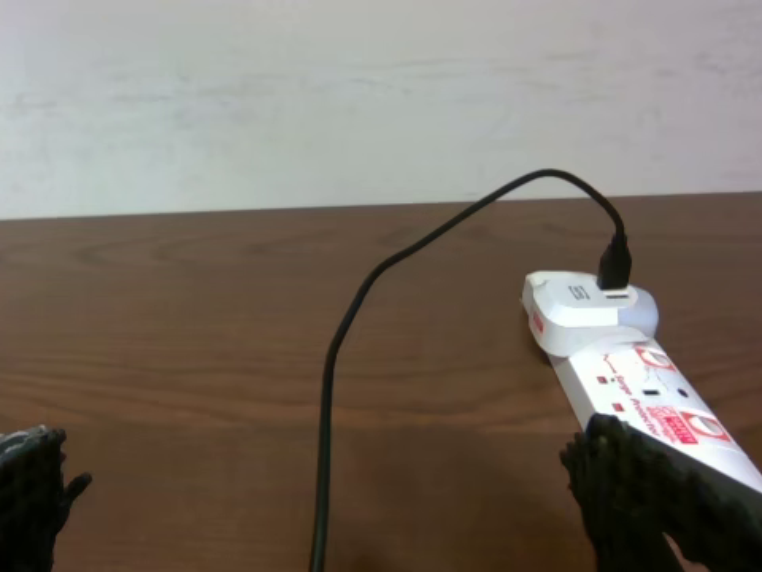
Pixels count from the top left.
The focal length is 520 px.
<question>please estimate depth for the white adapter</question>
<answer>295 mm</answer>
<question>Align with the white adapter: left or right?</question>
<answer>right</answer>
